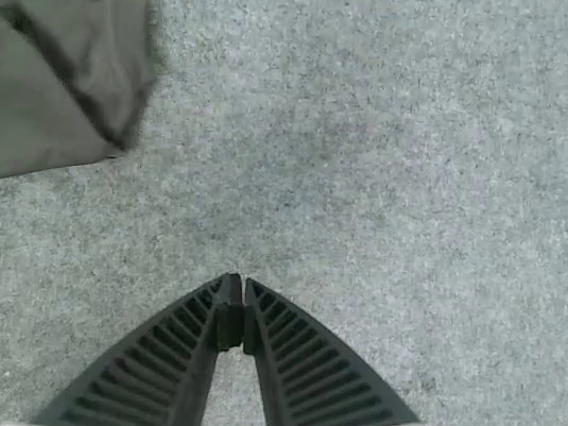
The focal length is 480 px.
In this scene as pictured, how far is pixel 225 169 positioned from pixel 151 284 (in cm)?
8.7

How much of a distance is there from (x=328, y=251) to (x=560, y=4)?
309 mm

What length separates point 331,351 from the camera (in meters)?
0.102

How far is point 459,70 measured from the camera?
384 millimetres

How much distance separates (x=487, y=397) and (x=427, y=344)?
0.234 ft

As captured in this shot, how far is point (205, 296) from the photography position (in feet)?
0.420

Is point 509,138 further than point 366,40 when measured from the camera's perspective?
Yes

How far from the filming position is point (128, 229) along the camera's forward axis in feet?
0.961

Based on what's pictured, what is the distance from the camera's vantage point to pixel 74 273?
0.922 ft

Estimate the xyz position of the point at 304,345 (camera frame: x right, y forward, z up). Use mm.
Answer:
(4, 105, -29)

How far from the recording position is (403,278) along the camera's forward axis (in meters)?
0.360

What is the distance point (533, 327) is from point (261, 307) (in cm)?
35.3

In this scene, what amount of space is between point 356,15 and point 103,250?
243 mm

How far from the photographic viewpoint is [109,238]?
0.948ft

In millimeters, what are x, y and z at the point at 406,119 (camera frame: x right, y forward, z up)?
(93, 365, 71)

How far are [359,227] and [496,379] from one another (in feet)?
0.558

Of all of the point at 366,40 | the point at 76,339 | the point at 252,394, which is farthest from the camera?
the point at 366,40

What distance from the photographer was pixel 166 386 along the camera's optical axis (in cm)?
9.1

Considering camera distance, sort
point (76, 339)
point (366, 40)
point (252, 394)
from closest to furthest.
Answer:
point (76, 339) → point (252, 394) → point (366, 40)

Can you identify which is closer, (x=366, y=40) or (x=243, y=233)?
(x=243, y=233)

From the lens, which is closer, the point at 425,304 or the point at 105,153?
the point at 105,153

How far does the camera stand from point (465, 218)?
381 millimetres

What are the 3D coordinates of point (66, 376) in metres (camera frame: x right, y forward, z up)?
(-0.126, 0.277, -0.095)
